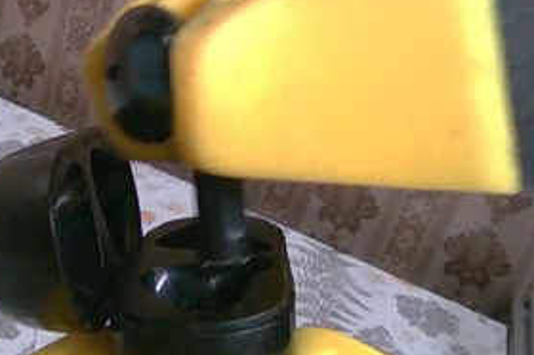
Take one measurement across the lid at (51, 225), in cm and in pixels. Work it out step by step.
Actual size ≈ 2.0 cm
Edge pixels: (51, 140), (51, 329)
Apparent size = 329 - 140 = 189 px
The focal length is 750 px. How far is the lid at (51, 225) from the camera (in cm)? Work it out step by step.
Depth = focal length * actual size / apparent size = 750 * 2.0 / 189 = 7.9 cm
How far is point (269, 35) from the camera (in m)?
0.078
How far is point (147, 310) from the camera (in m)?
0.074
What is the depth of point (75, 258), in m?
0.075
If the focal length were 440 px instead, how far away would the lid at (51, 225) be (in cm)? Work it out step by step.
Depth = focal length * actual size / apparent size = 440 * 2.0 / 189 = 4.7 cm
